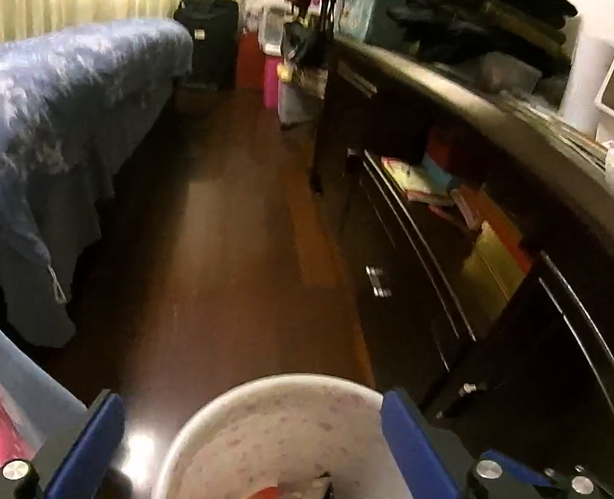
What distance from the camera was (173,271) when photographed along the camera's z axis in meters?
0.953

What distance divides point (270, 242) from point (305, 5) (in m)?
1.162

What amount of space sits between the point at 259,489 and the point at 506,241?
0.470 metres

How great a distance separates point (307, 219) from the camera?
1282mm

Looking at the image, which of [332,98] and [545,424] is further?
[332,98]

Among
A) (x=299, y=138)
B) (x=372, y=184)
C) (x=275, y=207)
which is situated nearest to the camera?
(x=372, y=184)

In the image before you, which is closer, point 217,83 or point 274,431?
point 274,431

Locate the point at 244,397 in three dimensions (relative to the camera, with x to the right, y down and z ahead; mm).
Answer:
(-46, 111, 262)

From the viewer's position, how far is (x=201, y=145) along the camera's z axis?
5.478 feet

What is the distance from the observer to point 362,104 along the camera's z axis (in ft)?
3.013

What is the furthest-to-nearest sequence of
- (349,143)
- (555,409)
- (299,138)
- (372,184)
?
1. (299,138)
2. (349,143)
3. (372,184)
4. (555,409)

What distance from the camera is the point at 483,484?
63 millimetres

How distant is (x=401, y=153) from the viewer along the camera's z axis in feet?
2.981

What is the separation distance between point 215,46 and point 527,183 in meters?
2.506

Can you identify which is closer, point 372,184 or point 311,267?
point 372,184

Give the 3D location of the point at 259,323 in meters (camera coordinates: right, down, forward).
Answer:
(-0.112, 0.177, 0.874)

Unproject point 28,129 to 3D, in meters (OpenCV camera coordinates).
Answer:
(-0.381, -0.186, 0.398)

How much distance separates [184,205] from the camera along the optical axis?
122.0cm

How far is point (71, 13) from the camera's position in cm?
208.8

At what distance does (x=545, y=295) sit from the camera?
0.337m

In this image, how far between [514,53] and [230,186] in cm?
110.6

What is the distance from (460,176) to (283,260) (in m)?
0.559

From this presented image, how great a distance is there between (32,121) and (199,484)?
523 mm
